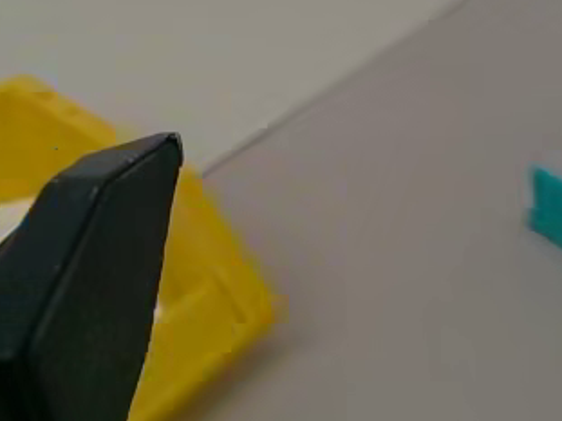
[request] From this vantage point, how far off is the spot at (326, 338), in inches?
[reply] 11.0 in
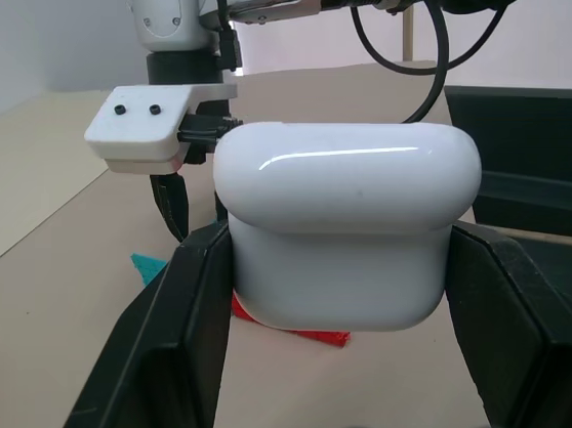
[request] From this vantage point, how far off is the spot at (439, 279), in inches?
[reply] 3.5 in
